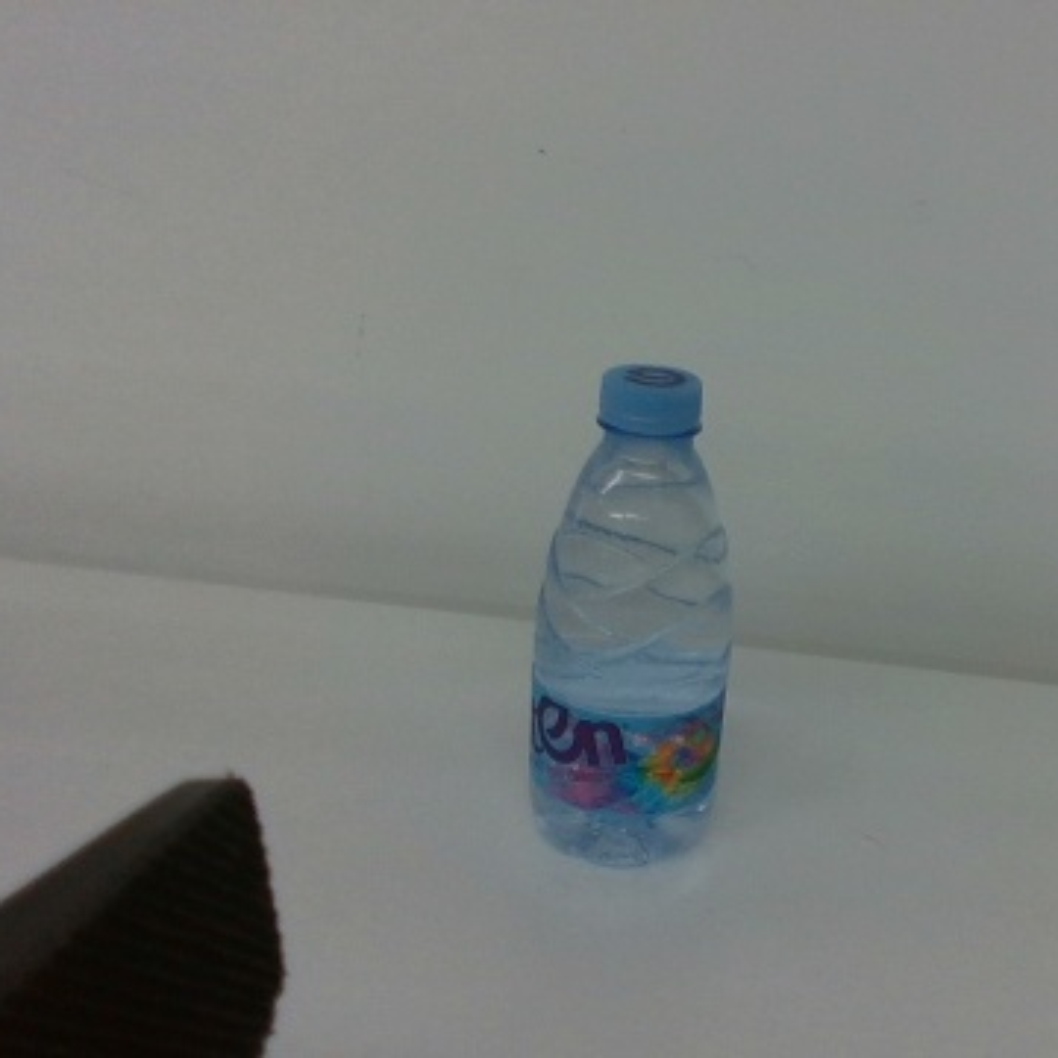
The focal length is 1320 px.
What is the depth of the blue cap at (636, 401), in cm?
40.0
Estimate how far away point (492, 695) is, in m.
0.549
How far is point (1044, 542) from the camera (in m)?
0.642
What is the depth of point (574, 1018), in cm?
38.2
